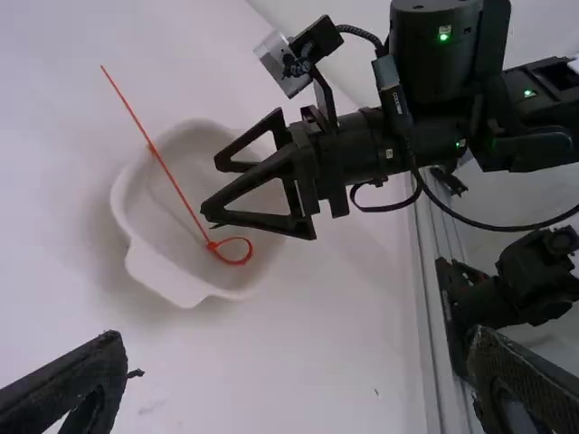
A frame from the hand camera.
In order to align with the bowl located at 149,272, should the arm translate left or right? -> From what I can see, left.
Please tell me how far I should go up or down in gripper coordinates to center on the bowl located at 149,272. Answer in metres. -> Go 0.061m down.
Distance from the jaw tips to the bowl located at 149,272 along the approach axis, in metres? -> Estimated 0.124m.
